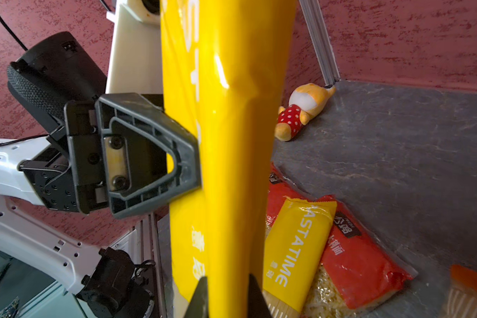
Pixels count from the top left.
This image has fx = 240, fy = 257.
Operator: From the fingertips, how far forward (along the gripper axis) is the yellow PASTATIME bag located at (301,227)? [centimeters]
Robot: 20.7 centimeters
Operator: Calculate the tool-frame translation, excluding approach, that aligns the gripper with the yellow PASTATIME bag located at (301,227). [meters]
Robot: right by 0.119 meters and down by 0.162 meters
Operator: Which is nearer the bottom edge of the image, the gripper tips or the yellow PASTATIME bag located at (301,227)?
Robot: the gripper tips
